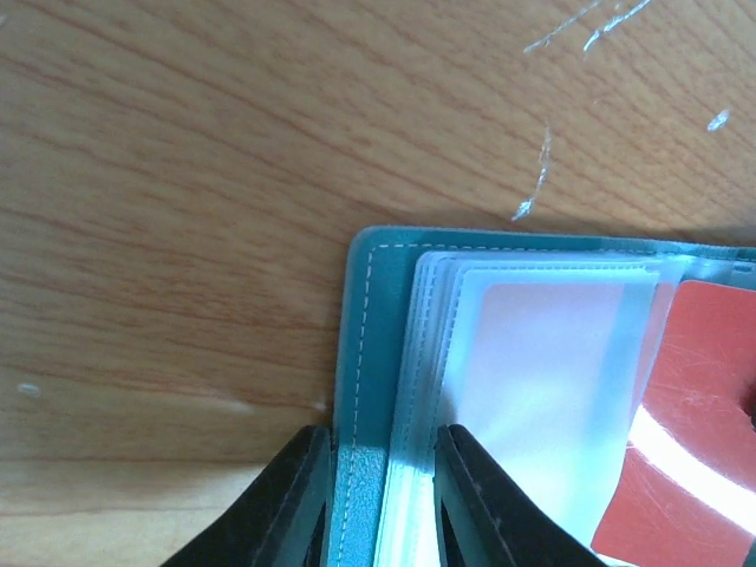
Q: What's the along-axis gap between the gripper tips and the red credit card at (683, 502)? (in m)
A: 0.02 metres
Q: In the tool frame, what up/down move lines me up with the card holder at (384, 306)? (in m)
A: Up 0.03 metres
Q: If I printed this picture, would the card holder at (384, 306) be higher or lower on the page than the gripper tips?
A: Higher
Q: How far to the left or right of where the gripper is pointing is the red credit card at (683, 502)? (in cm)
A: Right 9 centimetres
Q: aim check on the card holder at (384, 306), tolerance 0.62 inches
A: Nope
